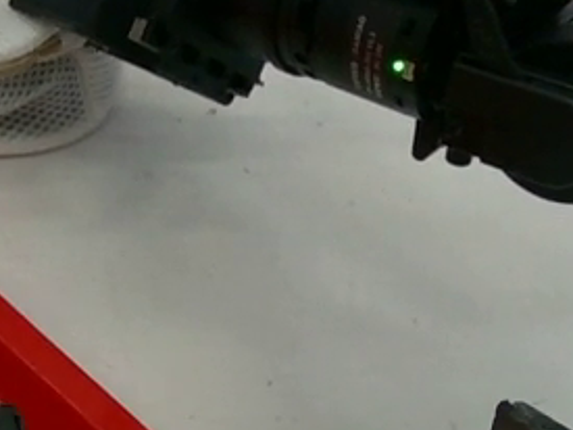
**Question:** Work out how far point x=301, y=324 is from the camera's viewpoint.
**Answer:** Close to 16.6 inches.

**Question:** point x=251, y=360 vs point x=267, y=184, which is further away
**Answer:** Point x=267, y=184 is the farther one.

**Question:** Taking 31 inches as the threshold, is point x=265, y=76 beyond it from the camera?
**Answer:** nope

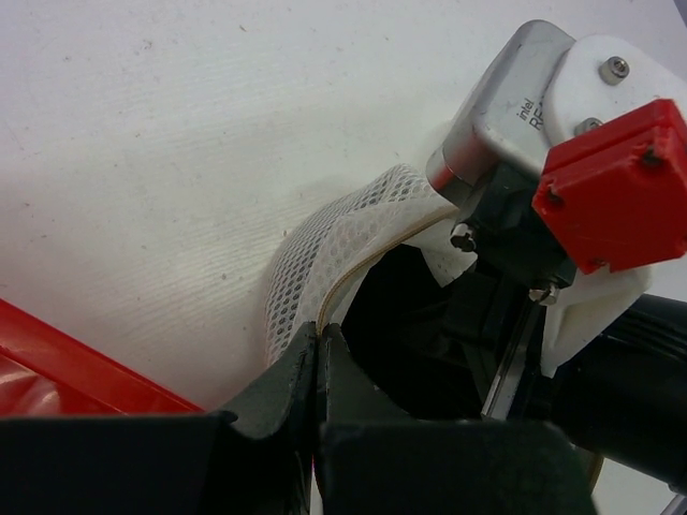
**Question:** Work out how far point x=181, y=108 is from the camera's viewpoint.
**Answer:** Close to 9.5 inches.

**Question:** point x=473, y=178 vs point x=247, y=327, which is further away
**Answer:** Point x=247, y=327 is the farther one.

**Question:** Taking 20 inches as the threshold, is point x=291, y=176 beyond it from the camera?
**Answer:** nope

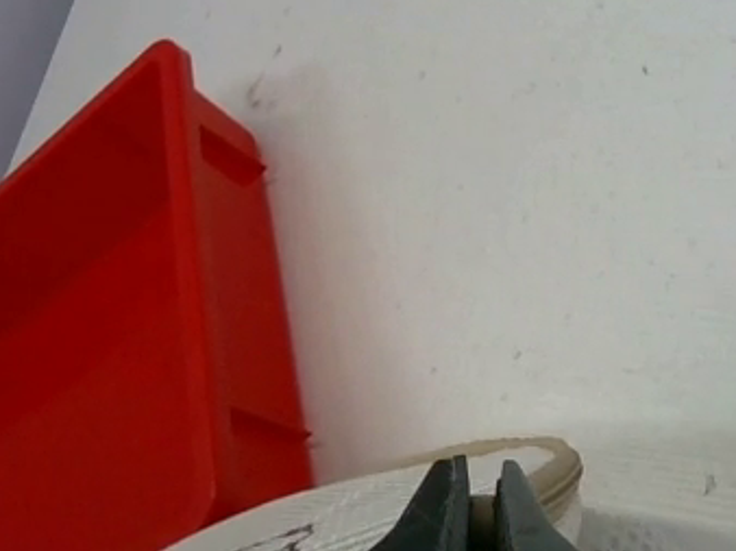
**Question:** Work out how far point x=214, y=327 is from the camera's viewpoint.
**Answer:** Close to 14.9 inches.

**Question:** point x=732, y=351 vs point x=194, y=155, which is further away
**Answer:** Point x=194, y=155 is the farther one.

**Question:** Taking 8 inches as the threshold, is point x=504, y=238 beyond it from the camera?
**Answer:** yep

